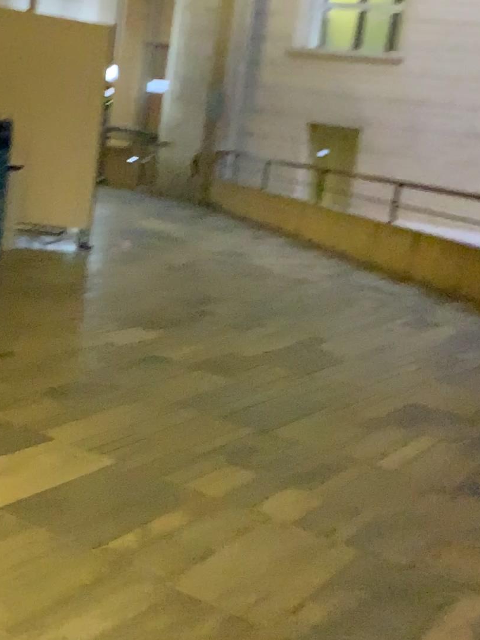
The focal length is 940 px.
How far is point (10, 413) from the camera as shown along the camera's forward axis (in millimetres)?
3489

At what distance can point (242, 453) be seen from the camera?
137 inches

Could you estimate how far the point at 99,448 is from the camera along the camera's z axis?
3.29m

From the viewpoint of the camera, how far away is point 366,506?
10.2ft

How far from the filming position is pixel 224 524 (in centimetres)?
282

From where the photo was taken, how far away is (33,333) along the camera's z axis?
467 centimetres

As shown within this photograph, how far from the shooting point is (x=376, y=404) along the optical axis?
14.5ft

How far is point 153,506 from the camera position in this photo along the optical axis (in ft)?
9.42
